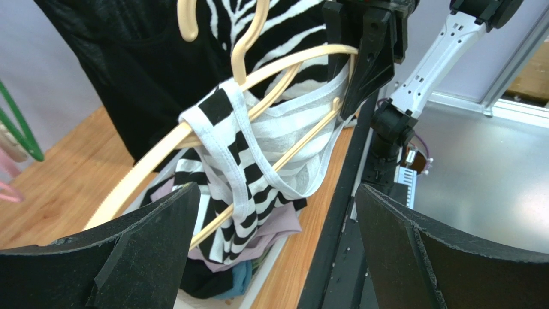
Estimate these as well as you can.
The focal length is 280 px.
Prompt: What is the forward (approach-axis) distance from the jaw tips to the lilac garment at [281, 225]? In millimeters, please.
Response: 115

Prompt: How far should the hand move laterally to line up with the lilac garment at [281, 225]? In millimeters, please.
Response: right 4

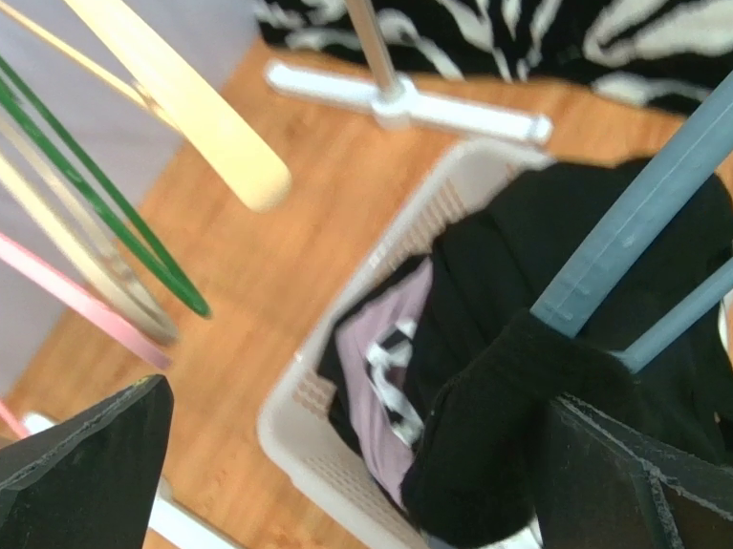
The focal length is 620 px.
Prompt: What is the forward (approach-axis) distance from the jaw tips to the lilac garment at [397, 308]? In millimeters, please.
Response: 236

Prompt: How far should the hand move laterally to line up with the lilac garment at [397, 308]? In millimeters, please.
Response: right 37

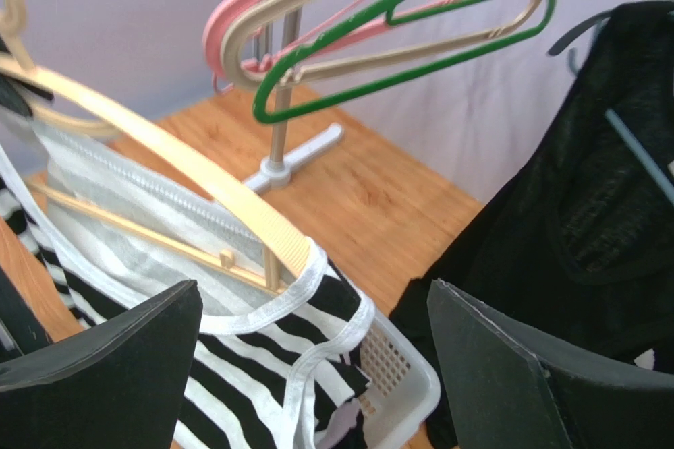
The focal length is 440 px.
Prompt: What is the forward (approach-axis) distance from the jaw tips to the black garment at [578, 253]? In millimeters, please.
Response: 176

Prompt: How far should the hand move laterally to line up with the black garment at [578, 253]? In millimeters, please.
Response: right 255

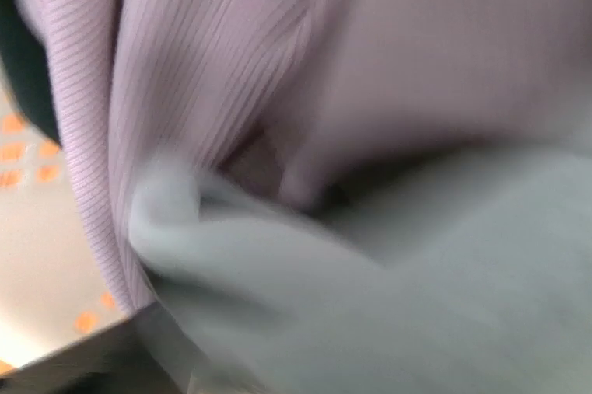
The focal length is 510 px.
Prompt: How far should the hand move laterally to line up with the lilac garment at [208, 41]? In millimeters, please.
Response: left 18

